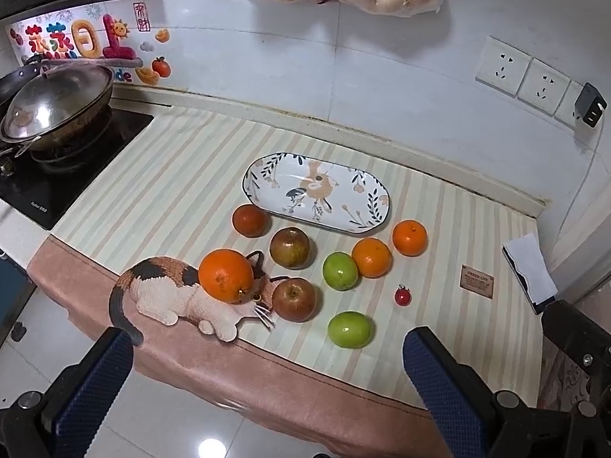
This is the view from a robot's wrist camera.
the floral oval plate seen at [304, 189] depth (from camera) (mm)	633
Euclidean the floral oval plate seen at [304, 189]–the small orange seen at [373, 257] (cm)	20.5
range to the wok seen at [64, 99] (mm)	592
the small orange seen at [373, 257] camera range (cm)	49.7
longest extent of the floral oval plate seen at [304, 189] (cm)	28.2
